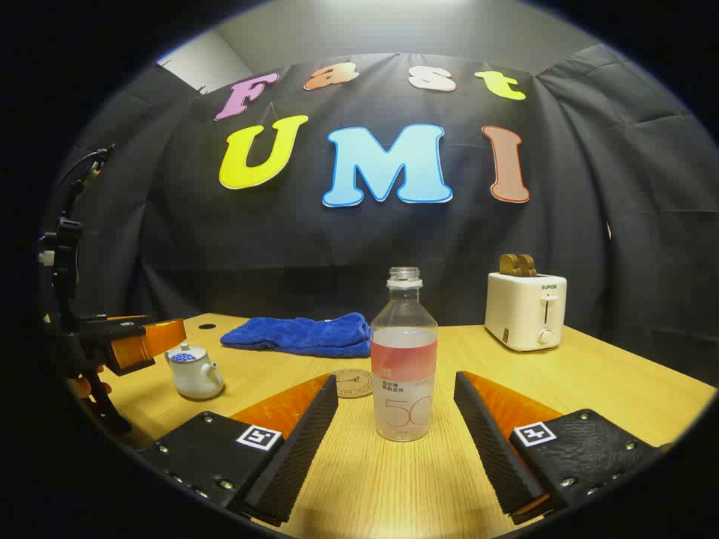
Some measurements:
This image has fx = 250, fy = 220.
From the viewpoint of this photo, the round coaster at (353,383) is 30.7 cm away.
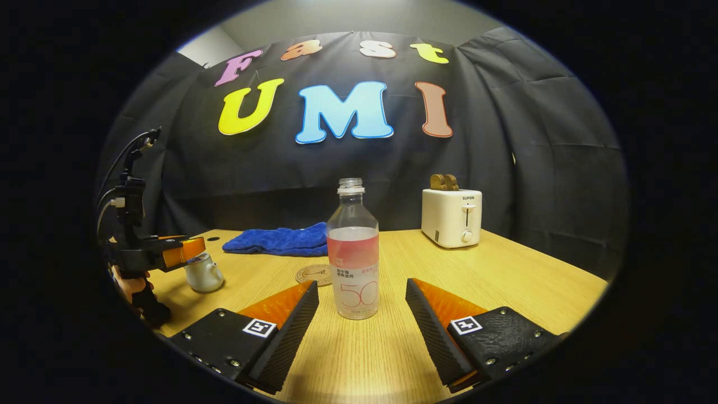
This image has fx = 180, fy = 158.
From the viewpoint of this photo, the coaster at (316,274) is 30.4 cm away.
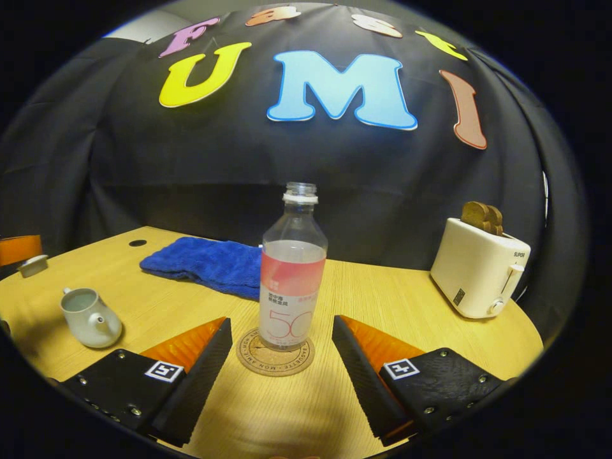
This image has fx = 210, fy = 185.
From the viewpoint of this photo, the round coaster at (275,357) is 17.3 cm away.
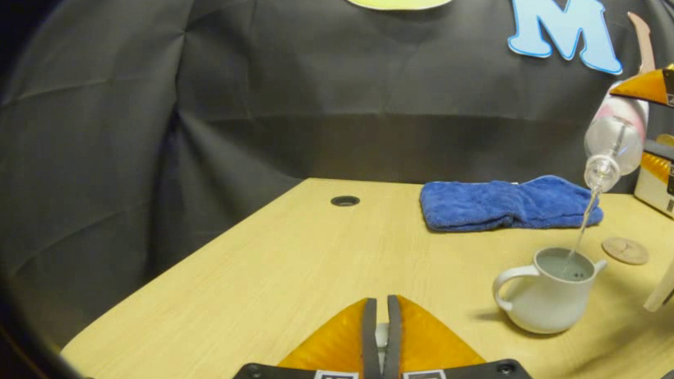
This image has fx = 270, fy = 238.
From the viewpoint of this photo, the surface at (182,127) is 69.2 cm away.
